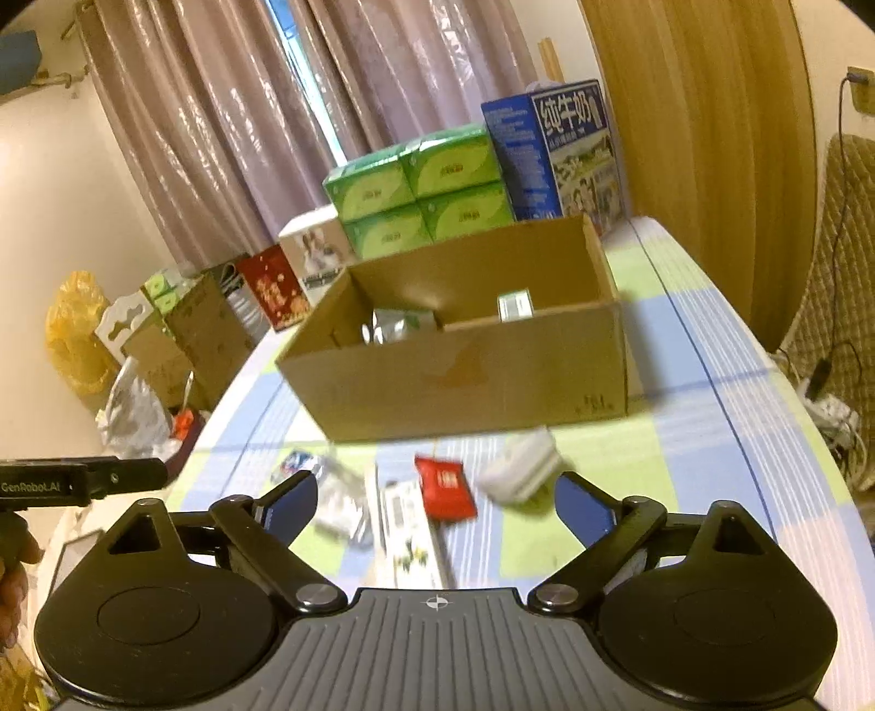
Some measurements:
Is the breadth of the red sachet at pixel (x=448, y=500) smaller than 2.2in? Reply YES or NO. YES
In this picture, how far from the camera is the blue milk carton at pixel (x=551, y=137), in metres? 0.487m
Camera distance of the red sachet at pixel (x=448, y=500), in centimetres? 33.5cm
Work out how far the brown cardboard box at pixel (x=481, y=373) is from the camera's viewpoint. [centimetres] 35.3cm
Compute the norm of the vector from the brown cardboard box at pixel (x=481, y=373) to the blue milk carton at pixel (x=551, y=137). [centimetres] 38.1cm
